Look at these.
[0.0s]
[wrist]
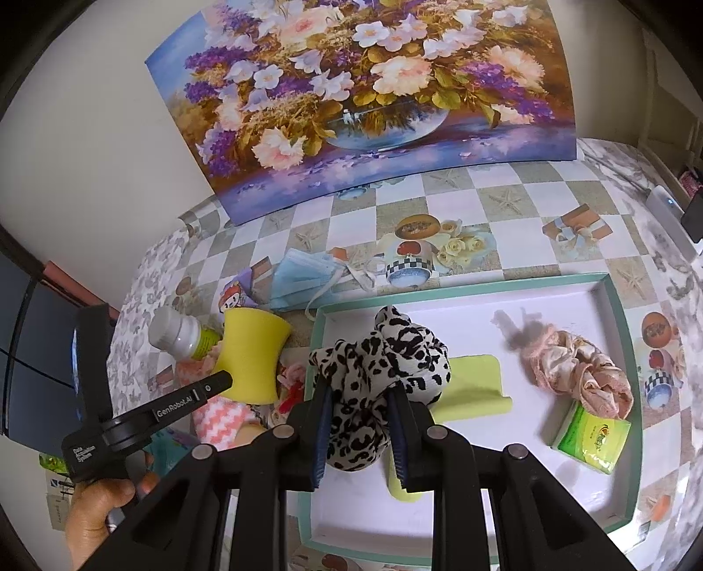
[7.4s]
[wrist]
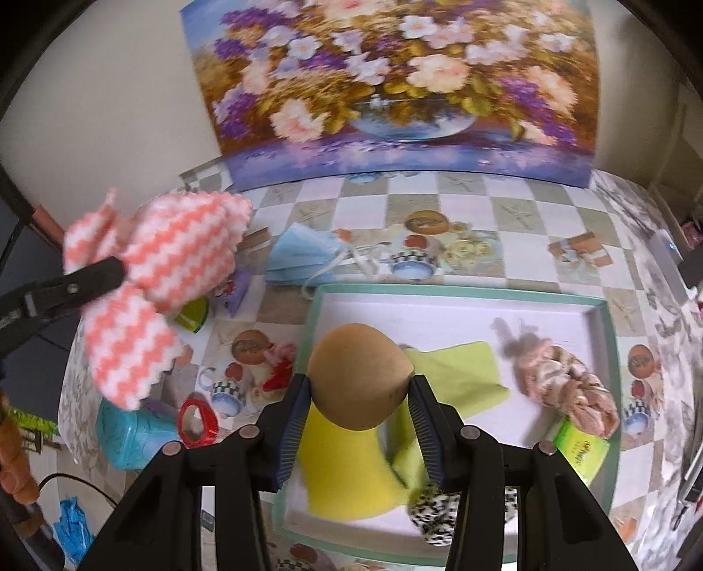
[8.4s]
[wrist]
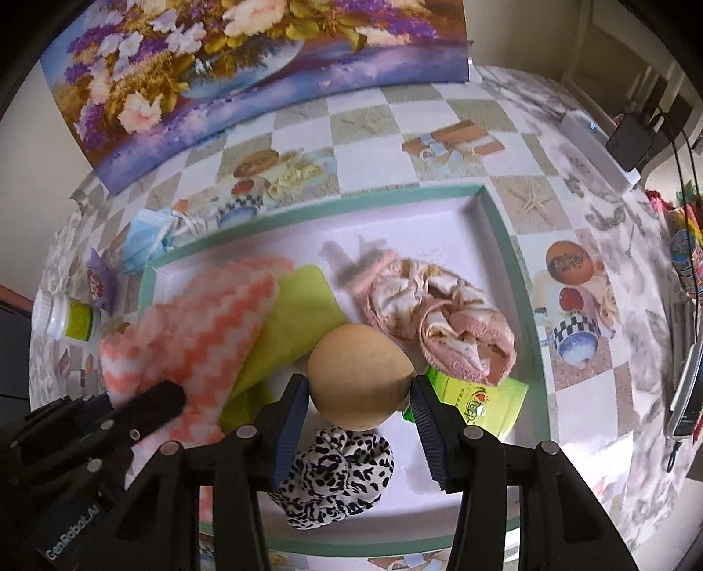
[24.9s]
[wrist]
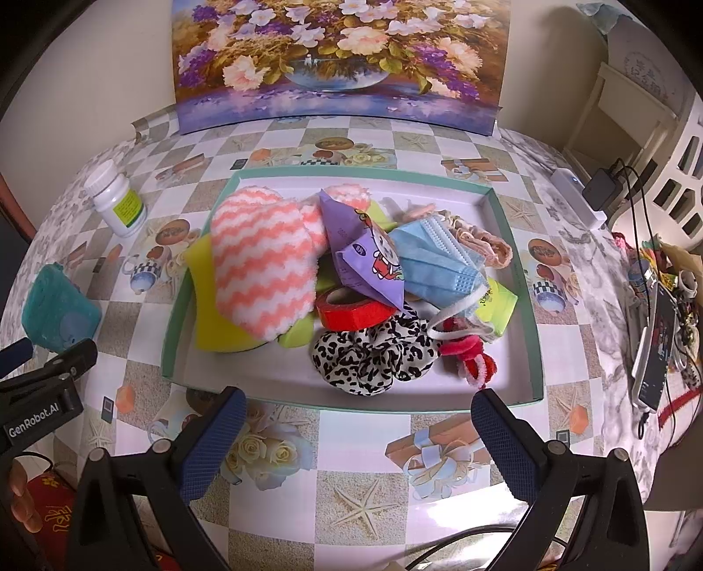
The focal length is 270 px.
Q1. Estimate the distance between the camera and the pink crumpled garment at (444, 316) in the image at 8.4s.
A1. Around 13.3 cm.

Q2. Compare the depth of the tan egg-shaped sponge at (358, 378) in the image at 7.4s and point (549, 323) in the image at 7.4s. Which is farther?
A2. Point (549, 323) in the image at 7.4s.

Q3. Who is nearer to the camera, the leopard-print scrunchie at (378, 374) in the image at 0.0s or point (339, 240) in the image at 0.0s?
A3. The leopard-print scrunchie at (378, 374) in the image at 0.0s.

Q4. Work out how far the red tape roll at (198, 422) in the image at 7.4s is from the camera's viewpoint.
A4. Around 24.7 cm.

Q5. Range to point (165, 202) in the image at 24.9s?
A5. Around 27.8 cm.

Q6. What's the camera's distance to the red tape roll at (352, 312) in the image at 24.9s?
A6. Around 16.8 cm.

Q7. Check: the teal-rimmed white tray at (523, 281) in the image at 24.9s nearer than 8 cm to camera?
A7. No.

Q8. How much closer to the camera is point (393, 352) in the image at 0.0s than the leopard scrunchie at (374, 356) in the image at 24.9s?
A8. 7.1 cm.

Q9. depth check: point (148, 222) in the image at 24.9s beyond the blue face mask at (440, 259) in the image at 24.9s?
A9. Yes.

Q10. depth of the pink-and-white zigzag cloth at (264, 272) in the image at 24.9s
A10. Around 15.7 cm.

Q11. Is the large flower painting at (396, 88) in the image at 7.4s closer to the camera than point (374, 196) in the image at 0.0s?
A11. Yes.

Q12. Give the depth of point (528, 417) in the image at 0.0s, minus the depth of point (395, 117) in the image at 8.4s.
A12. -5.0 cm.

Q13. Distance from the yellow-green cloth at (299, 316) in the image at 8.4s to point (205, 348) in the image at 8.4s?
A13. Around 5.8 cm.

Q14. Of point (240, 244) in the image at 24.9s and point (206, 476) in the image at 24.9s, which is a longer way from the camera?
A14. Point (240, 244) in the image at 24.9s.

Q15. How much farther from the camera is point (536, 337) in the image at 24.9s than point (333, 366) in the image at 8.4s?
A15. 6.5 cm.

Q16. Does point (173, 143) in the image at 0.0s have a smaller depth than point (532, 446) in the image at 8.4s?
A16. No.

